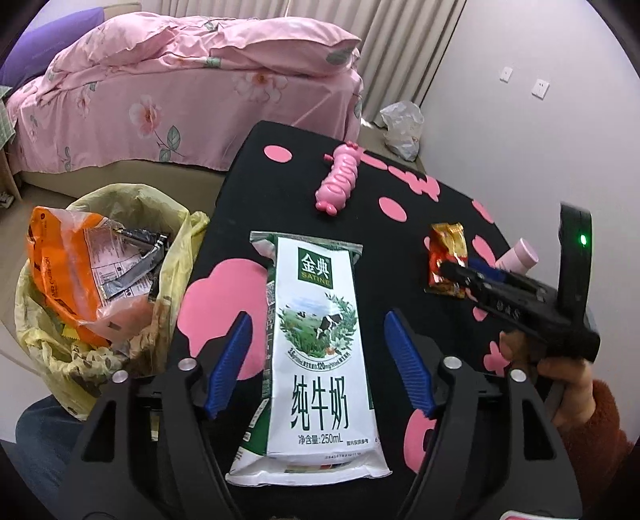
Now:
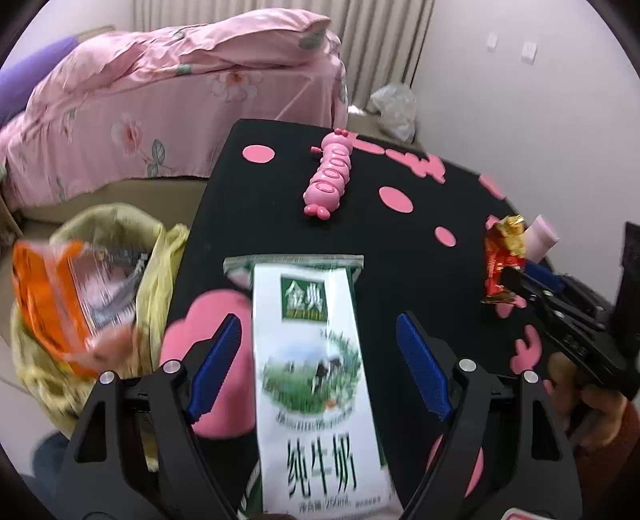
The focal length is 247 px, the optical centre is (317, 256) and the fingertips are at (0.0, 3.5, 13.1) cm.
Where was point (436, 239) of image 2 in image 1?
[424, 246]
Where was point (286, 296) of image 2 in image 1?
[302, 262]
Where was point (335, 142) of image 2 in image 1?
[346, 153]
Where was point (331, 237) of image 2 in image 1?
[336, 229]
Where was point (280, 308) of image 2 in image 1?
[296, 270]
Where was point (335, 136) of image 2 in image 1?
[346, 148]
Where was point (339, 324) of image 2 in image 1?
[341, 291]
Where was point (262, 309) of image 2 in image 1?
[283, 268]
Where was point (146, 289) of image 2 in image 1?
[169, 265]
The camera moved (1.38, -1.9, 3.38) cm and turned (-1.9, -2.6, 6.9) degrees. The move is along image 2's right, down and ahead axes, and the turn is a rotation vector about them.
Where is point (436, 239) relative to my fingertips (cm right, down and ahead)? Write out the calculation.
Same point in image 1: (424, 246)
Lens distortion: small
With the camera's turn undone = (424, 246) rotated by (1.9, 2.6, -6.9) degrees = (435, 224)
Disparity in y = 224 - 239 = -15 px
Pixels from centre = 224 - 256 = -32 px
Depth = (focal length * move down - pixels from centre * move ahead) / disparity = (247 * (-1.9) - (-32) * 3.38) / (-15) = (-469.3 - (-108.16)) / (-15) = -361.14 / (-15) = 24.1 cm
Right of the camera ~ 12.7 cm
Down from the camera ~ -1.8 cm
From the fingertips = (right, down, depth) - fingertips = (12.7, -1.8, 24.1) - (0.0, 3.5, 13.1) = (12.7, -5.3, 11.0) cm
Would the fingertips close on that exact spot? no
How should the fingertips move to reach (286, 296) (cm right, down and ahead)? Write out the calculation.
Same point in image 1: (302, 262)
Lens distortion: small
With the camera's turn undone = (302, 262) rotated by (1.9, 2.6, -6.9) degrees = (314, 255)
Disparity in y = 255 - 296 = -41 px
Pixels from centre = 255 - 256 = -1 px
Depth = (focal length * move down - pixels from centre * move ahead) / disparity = (247 * (-1.9) - (-1) * 3.38) / (-41) = (-469.3 - (-3.38)) / (-41) = -465.92 / (-41) = 11.4 cm
Right of the camera = (x - centre x) * depth / focal length = (286 - 317) * 11.4 / 247 = -1.4 cm
Down from the camera = (y - centre y) * depth / focal length = (296 - 256) * 11.4 / 247 = 1.8 cm
From the fingertips = (right, down, depth) - fingertips = (-1.4, 1.8, 11.4) - (0.0, 3.5, 13.1) = (-1.4, -1.7, -1.7) cm
Would the fingertips close on that exact spot? no
